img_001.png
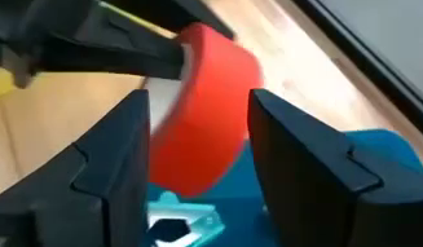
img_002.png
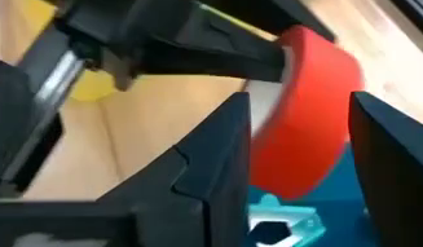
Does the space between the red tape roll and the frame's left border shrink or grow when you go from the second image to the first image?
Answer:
Shrink
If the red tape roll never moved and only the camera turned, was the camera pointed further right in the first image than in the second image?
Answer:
Yes
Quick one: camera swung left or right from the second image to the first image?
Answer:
Right
